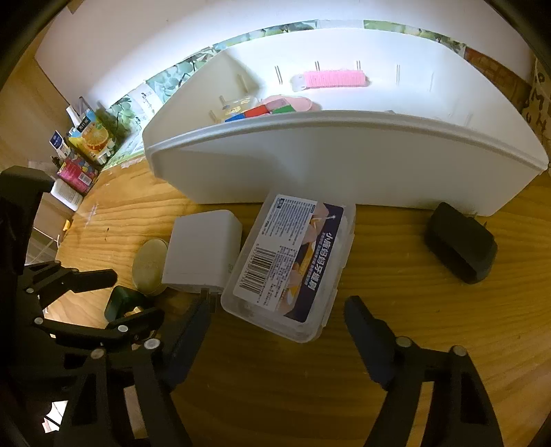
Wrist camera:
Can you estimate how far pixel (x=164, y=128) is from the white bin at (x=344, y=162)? 15.4 cm
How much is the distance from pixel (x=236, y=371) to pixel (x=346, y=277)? 10.1 cm
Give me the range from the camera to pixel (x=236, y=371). 12.7 cm
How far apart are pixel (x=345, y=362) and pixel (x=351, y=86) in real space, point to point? 31.1 cm
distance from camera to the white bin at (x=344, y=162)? 10.8 cm
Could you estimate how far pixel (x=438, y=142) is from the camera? 7.3 cm
